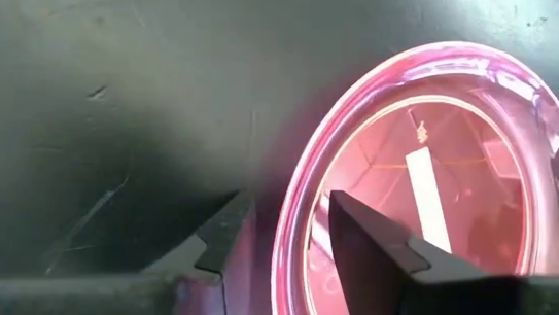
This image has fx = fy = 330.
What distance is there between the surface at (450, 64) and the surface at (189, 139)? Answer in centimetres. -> 10.6
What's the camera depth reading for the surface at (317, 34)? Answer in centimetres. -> 11.8
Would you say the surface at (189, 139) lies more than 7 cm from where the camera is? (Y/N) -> Y.
